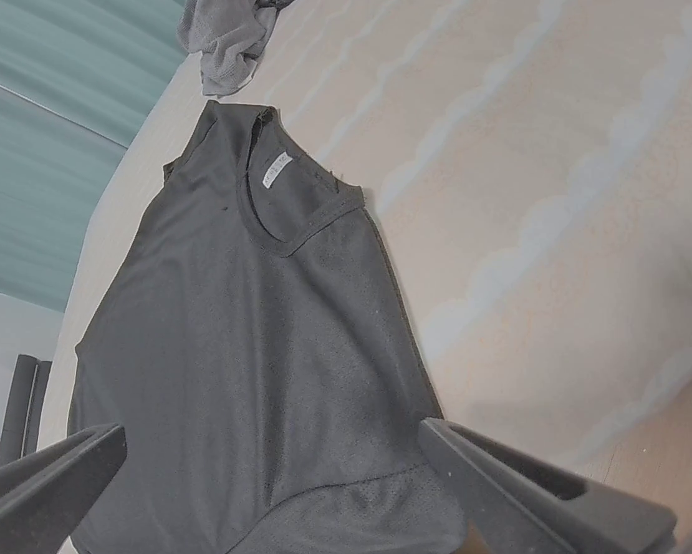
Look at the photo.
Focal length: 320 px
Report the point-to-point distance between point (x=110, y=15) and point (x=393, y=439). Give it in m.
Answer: 1.803 m.
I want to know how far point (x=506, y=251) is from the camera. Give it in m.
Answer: 0.130 m.
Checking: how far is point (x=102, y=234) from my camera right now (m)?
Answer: 0.766 m.
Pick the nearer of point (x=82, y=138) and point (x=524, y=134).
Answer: Point (x=524, y=134).
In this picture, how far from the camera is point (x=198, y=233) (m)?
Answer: 0.302 m.
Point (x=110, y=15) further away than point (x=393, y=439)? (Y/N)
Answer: Y.
